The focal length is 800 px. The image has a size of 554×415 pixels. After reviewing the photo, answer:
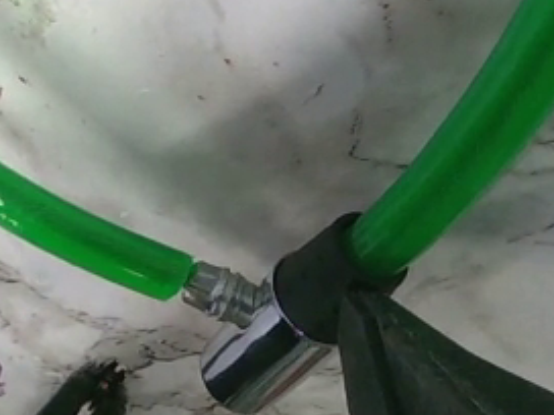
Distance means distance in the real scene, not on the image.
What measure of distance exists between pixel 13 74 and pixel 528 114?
113mm

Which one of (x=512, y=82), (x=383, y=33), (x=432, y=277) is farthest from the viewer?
(x=432, y=277)

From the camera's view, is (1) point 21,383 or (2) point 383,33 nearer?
(2) point 383,33

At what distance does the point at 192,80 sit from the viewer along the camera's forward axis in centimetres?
16.2

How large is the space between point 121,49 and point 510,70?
8.0cm

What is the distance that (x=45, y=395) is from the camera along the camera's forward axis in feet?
0.818

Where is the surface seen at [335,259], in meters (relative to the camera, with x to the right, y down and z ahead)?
(0.010, 0.010, 0.151)

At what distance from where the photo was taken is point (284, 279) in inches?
6.27

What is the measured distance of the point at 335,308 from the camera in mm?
154

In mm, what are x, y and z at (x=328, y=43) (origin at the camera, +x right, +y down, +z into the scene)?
(9, -30, 148)

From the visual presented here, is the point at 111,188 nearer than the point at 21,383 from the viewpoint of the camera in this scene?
Yes

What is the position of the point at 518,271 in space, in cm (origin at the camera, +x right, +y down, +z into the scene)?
(4.7, 1.3, 16.2)

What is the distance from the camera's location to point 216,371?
0.180 metres

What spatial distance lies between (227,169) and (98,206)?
39 mm

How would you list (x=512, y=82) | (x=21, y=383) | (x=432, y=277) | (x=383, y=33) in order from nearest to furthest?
(x=512, y=82)
(x=383, y=33)
(x=432, y=277)
(x=21, y=383)

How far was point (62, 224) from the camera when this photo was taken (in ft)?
0.529

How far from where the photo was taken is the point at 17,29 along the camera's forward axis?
171 millimetres

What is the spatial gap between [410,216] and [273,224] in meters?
0.043

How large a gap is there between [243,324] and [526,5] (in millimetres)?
86

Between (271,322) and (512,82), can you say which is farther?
(271,322)

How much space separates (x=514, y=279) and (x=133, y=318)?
0.099 meters

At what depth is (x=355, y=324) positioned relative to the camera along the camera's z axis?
135 mm

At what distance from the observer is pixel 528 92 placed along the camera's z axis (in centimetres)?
12.2
